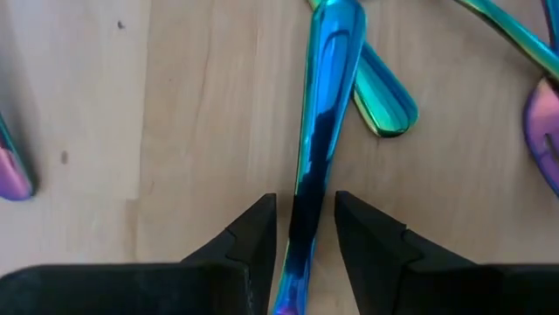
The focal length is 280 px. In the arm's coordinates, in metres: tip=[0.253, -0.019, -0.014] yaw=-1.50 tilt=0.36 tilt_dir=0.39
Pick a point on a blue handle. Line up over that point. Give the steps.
Blue handle: pixel (319, 114)
Where the gripper would land: (308, 209)
Offset right in the image ≈ 0.005 m
Offset up in the image ≈ 0.036 m
Image right, in the arm's axes = (cos(yaw), sin(yaw)) = (cos(-1.50), sin(-1.50)) = (0.071, -0.997)
Image up, in the arm's axes = (-sin(yaw), cos(yaw)) = (0.997, 0.071)
Move = offset right × image right + offset up × image up = 0.005 × (0.071, -0.997) + 0.036 × (0.997, 0.071) = (0.036, -0.002) m
New position = tip + move = (0.253, -0.019) + (0.036, -0.002) = (0.289, -0.021) m
Length of the move = √(0.036² + (-0.002)²) = 0.036 m
Lined up before moving (within 0.02 m)? 0.036 ≥ 0.02, so no
